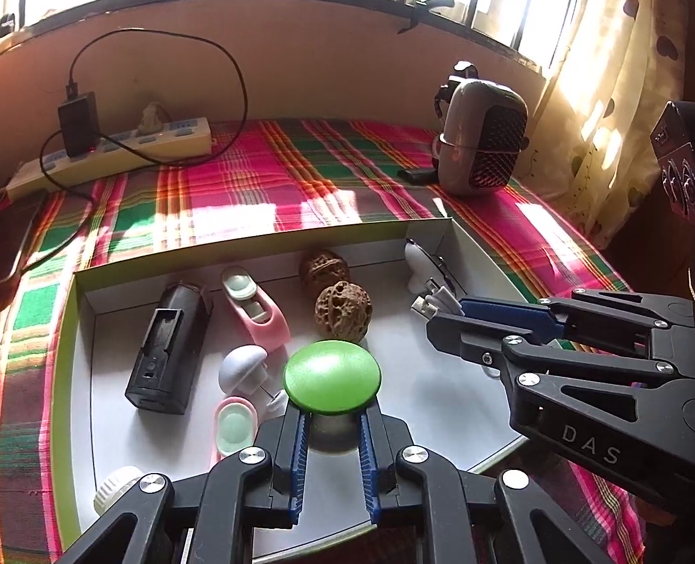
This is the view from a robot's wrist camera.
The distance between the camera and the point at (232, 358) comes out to 12.8 centimeters.
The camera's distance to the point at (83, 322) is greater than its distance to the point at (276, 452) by 5.2 centimeters.
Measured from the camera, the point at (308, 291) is 17.8 centimeters away.
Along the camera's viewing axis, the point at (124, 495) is 5.1 centimeters out.
